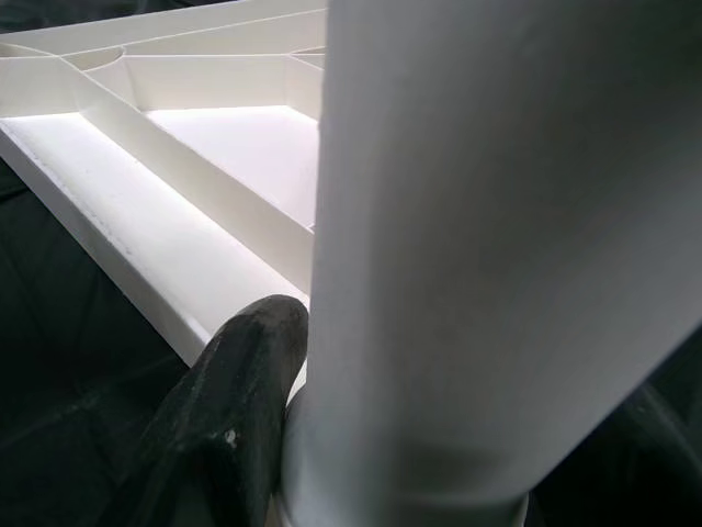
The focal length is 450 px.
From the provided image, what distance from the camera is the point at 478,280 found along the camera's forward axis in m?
0.051

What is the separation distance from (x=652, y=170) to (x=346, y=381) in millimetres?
41

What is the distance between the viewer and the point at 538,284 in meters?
0.050

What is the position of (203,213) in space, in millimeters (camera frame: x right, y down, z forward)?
(-64, -19, 193)

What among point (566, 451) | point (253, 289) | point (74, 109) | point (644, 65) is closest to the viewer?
point (644, 65)

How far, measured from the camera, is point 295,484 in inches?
2.65

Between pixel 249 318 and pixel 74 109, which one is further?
pixel 74 109

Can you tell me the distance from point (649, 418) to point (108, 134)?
0.852 ft

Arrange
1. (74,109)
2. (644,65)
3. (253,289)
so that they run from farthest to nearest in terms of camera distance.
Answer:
(74,109) > (253,289) > (644,65)

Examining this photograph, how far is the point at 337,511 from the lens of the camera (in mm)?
62

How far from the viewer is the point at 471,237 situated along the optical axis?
4.9 centimetres

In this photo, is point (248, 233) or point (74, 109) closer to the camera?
point (248, 233)

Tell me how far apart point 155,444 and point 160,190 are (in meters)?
0.170

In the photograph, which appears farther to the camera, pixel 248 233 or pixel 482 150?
pixel 248 233

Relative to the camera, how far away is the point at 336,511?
0.062 metres

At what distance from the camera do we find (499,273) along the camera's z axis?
50mm

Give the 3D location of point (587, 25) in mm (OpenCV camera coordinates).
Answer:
(21, -21, 39)

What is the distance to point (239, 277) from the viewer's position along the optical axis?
166 millimetres

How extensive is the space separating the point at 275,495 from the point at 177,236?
133mm

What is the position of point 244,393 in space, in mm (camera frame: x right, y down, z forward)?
(-15, 18, 61)

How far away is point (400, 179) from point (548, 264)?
1.9 cm

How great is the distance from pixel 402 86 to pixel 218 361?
1.81 inches

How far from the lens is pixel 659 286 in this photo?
2.01 inches
